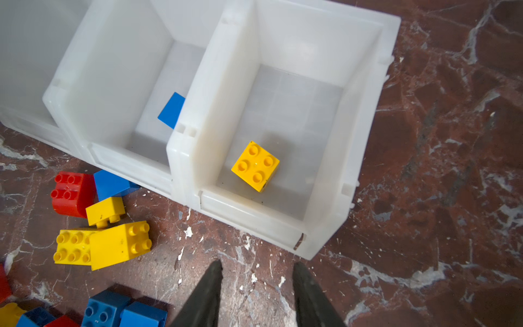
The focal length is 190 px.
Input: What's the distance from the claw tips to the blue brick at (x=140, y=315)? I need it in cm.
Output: 16.4
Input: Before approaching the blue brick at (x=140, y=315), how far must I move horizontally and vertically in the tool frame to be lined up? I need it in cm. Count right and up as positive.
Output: [-10.9, -11.6]
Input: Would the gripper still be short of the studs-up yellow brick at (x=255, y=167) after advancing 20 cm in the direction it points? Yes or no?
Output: no
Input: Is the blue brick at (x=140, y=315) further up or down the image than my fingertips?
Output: down
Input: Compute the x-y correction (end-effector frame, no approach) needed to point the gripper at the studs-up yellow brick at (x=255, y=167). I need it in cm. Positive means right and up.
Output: [+0.2, +1.2]
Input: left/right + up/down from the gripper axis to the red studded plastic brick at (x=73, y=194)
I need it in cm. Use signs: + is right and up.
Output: [-19.6, -3.1]
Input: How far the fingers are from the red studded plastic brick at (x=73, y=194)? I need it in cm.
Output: 22.6
